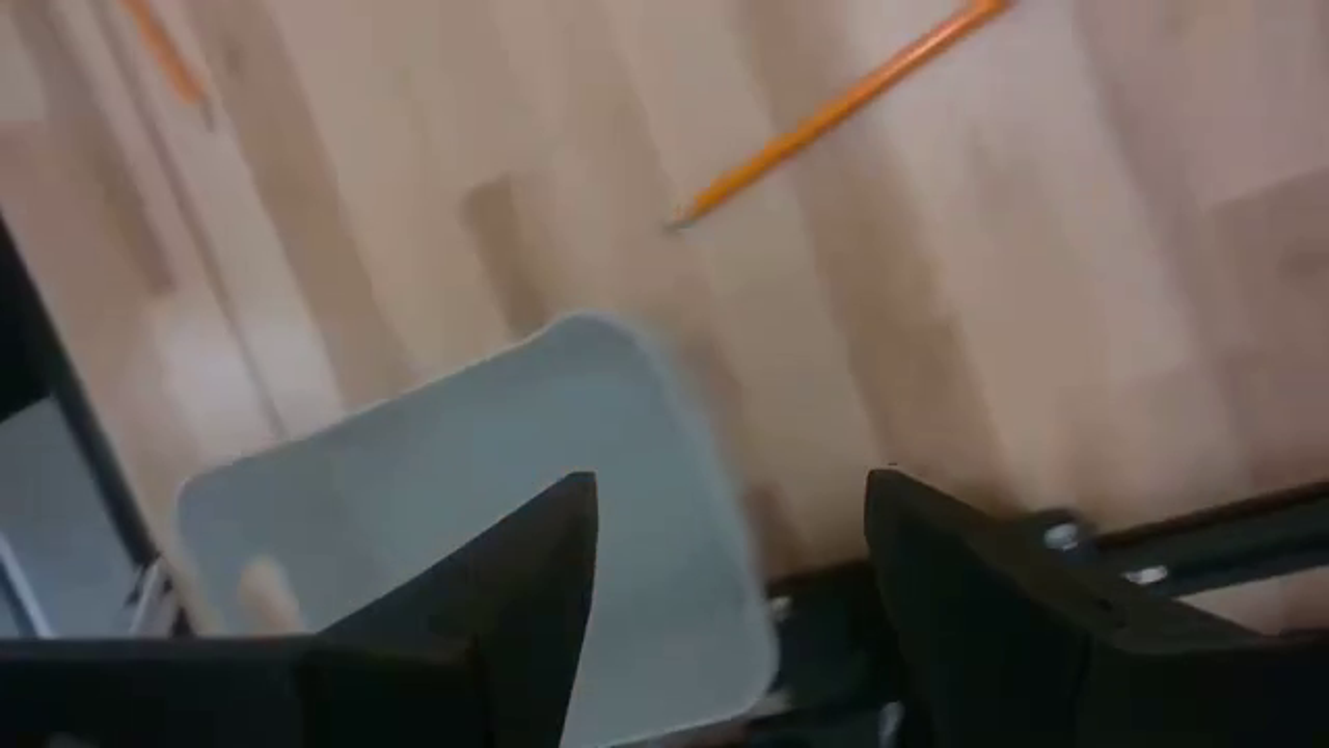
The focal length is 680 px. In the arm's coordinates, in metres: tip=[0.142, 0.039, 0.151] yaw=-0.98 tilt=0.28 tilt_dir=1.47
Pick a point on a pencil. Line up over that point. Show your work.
Pencil: at (906, 59)
Spot straight below the gripper: (784, 351)
Offset right in the image ~ 0.041 m
Offset up in the image ~ 0.107 m
Image right, in the arm's axes = (cos(yaw), sin(yaw)) = (cos(-0.98), sin(-0.98)) = (0.557, -0.830)
Image up, in the arm's axes = (-sin(yaw), cos(yaw)) = (0.830, 0.557)
Move = offset right * image right + offset up * image up = 0.041 * (0.557, -0.830) + 0.107 * (0.830, 0.557) = (0.112, 0.026) m
New position = tip + move = (0.142, 0.039) + (0.112, 0.026) = (0.254, 0.065) m
Distance to move = sqrt(0.112**2 + 0.026**2) = 0.115 m
Lined up before moving (within 0.02 m)? 0.115 >= 0.02, so no
